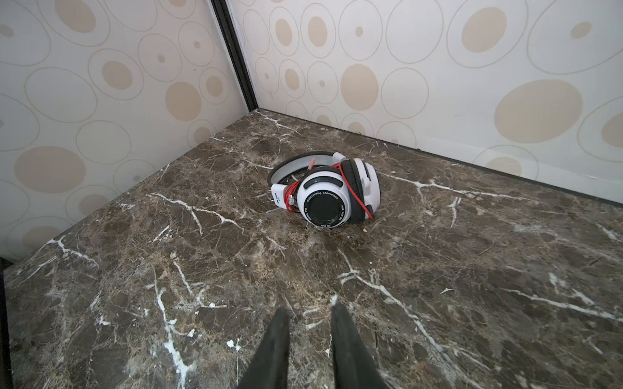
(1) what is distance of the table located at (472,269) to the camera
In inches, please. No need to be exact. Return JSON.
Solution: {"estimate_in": 12}
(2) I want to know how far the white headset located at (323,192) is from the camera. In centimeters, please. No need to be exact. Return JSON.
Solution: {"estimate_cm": 33}
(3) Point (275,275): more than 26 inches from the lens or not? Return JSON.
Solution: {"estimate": false}
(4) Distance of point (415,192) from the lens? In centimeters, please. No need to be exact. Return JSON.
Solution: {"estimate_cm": 42}
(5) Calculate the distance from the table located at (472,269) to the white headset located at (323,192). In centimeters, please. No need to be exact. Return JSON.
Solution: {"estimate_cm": 23}
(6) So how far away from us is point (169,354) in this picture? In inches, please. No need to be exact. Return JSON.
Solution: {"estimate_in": 12}
